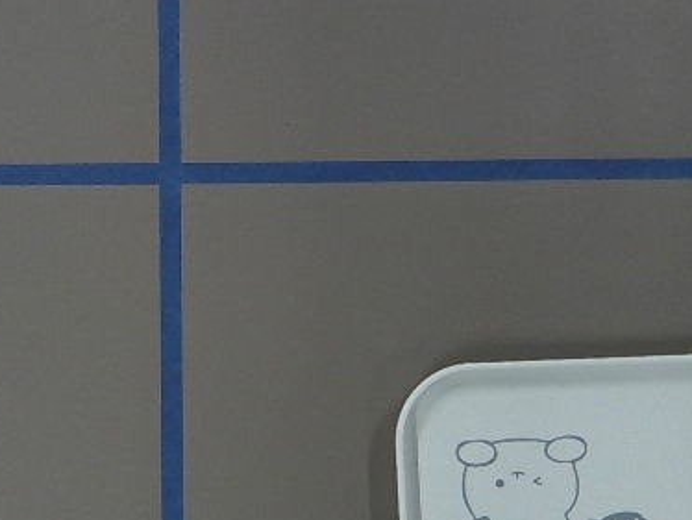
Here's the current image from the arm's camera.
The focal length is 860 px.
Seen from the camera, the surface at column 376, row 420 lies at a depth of 397 mm.
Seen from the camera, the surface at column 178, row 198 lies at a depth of 396 mm.
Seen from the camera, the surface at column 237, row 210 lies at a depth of 399 mm.
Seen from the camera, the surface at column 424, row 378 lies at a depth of 402 mm.
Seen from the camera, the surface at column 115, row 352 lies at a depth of 387 mm.
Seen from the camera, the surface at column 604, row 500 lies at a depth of 403 mm.
